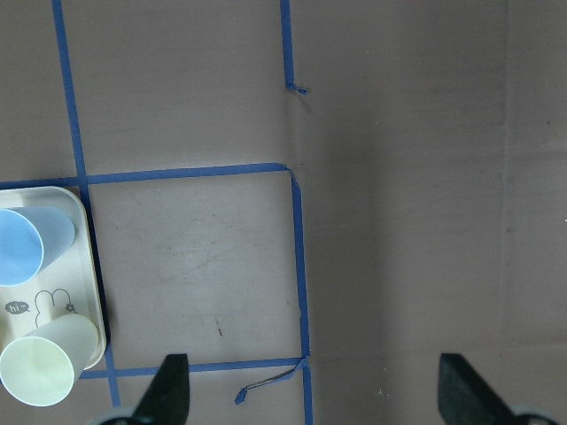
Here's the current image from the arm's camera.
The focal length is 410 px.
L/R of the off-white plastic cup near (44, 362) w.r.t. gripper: Left
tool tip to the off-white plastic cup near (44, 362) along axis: 29.6 cm
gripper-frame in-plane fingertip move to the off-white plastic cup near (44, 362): Left by 29.3 cm and down by 14.9 cm
